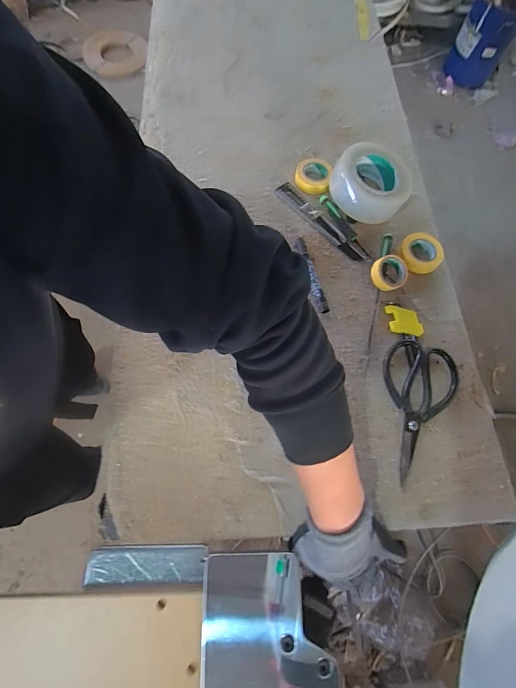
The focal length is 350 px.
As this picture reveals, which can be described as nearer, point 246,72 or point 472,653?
point 472,653

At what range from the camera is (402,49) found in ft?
7.10

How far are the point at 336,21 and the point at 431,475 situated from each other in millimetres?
967

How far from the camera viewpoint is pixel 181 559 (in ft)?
1.26

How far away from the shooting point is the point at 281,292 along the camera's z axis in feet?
0.82

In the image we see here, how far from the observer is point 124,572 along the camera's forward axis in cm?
37.7

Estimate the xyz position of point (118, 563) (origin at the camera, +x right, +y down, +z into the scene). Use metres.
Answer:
(-0.157, 0.247, 0.382)

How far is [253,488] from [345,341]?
0.24 m

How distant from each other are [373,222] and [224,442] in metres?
0.43

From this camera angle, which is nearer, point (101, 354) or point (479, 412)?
point (479, 412)

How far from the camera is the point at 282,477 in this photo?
16.60 inches

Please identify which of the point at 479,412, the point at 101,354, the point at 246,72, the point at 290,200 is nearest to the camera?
the point at 479,412

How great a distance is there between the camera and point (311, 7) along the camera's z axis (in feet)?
2.63

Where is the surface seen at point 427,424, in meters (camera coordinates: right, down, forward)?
(0.222, 0.107, 0.458)

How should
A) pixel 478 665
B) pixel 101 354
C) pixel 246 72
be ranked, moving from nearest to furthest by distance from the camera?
1. pixel 478 665
2. pixel 246 72
3. pixel 101 354

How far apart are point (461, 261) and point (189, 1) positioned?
1.77m

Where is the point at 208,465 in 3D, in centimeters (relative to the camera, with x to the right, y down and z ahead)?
(-6.1, 15.0, 42.3)

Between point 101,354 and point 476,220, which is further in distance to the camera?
point 476,220

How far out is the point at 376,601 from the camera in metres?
1.11

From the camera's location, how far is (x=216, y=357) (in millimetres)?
478

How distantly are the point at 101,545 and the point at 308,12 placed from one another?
109.8 centimetres

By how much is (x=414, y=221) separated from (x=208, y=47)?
1.876 feet

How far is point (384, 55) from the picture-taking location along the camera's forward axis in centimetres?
75.7
